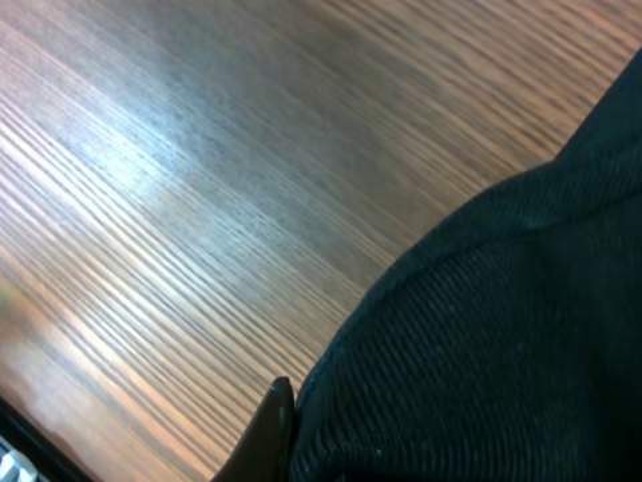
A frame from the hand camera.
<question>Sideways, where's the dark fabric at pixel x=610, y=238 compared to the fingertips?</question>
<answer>9.1 centimetres to the right</answer>
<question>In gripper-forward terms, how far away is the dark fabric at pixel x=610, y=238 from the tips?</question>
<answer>approximately 5.0 centimetres</answer>
